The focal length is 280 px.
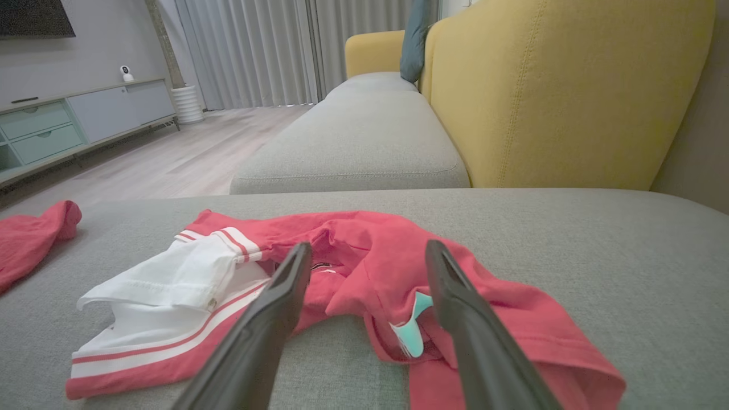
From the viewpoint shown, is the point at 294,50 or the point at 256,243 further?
the point at 294,50

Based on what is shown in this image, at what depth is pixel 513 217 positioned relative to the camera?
32.8 centimetres

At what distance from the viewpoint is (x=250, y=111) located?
3.465 meters

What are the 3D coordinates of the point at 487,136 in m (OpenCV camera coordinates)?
(0.242, -0.181, 0.546)

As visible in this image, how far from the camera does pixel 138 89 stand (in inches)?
90.10

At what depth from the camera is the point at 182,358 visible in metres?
0.193

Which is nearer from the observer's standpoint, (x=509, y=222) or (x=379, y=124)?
(x=509, y=222)

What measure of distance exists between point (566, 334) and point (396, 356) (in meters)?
0.092

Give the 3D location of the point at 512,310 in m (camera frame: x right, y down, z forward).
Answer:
(0.086, 0.047, 0.161)

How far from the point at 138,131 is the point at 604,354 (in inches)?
144.38

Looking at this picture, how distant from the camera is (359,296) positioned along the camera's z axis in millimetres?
149

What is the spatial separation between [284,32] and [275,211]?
370.1 centimetres

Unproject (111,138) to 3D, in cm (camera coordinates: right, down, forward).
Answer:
(-194.7, -69.4, 209.0)

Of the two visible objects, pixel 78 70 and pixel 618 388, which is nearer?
pixel 618 388

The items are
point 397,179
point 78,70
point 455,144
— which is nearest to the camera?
point 397,179

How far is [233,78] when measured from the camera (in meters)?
3.522

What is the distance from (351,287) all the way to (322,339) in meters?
0.074

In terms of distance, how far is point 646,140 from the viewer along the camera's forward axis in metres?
0.450

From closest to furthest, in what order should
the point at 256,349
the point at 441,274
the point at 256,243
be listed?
the point at 256,349 < the point at 441,274 < the point at 256,243

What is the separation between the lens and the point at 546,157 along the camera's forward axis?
0.482 meters

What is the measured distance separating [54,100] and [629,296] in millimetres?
2783

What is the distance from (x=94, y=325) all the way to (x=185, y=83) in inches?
156.46

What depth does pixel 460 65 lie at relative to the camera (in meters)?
0.764
